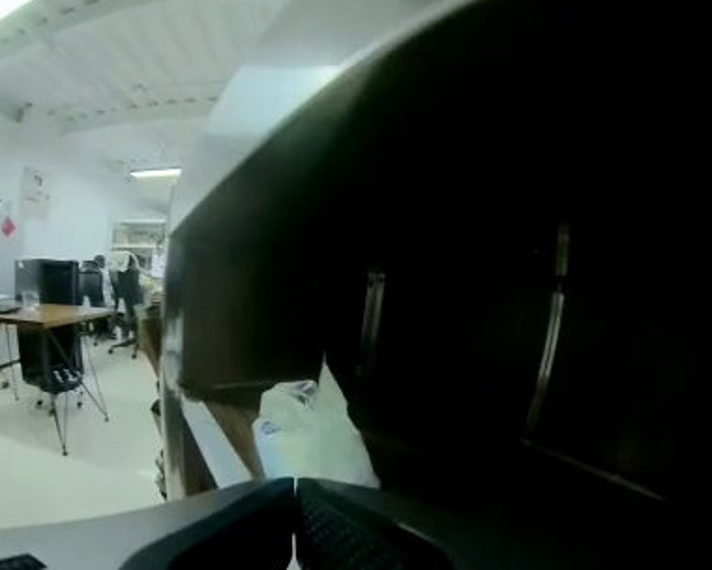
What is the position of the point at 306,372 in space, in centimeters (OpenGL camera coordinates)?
(-9.1, -16.4, -50.9)

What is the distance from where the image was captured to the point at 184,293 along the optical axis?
0.359 metres

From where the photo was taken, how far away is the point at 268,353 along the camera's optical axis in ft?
1.504

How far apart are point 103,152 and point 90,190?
1.743ft

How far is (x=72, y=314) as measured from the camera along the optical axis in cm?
104.5

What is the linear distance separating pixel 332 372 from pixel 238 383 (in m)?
0.202

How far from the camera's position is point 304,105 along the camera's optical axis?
0.098m

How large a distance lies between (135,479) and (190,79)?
3.093 m

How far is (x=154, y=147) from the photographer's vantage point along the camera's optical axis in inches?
112.41

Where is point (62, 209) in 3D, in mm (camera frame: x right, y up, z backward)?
(-3303, 1069, -2241)

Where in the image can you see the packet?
(311, 424)

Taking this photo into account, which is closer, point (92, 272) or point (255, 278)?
point (255, 278)

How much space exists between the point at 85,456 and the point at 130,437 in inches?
11.26

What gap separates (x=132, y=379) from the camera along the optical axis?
5.972 feet

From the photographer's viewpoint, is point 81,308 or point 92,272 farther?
point 92,272

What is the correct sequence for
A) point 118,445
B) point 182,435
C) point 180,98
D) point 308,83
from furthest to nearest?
1. point 180,98
2. point 118,445
3. point 182,435
4. point 308,83

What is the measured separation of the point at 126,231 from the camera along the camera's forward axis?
3105 millimetres

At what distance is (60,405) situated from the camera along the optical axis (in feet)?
3.696
